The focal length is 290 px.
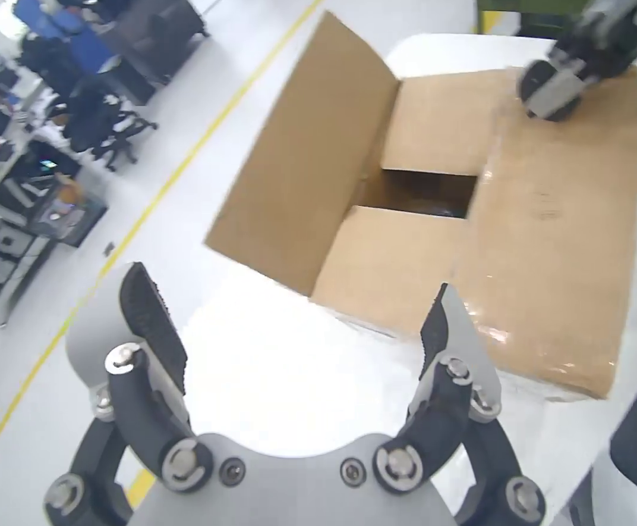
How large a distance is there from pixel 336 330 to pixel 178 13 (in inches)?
149.20

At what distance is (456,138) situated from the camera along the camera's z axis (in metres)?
0.300

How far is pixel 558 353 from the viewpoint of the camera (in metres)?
0.196

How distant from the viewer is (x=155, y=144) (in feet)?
8.108

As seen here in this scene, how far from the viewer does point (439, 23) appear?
157.8 centimetres

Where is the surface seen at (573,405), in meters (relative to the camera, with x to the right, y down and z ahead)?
(0.278, 0.154, 0.302)

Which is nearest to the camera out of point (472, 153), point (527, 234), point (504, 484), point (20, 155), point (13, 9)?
point (504, 484)

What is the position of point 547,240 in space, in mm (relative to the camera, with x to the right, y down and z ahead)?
(179, -17, 227)

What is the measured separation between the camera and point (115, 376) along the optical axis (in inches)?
2.77

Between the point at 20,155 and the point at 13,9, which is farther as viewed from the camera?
the point at 13,9

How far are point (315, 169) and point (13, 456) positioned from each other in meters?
2.840

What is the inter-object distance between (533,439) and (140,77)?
4.097m

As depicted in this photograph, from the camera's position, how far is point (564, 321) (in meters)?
0.202

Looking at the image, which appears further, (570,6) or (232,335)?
(570,6)

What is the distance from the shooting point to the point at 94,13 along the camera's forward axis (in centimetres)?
251.8

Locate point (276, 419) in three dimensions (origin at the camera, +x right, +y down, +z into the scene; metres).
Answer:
(-0.064, 0.240, 0.420)

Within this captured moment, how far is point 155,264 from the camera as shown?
1728mm

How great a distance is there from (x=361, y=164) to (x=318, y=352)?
27.6 centimetres

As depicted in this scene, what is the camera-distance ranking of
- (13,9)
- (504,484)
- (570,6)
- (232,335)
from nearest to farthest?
(504,484), (232,335), (570,6), (13,9)

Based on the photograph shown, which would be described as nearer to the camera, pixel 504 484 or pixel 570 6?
pixel 504 484

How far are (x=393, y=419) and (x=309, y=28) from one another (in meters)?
2.673

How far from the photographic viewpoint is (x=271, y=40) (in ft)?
7.658

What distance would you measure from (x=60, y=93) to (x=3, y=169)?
33.53 inches
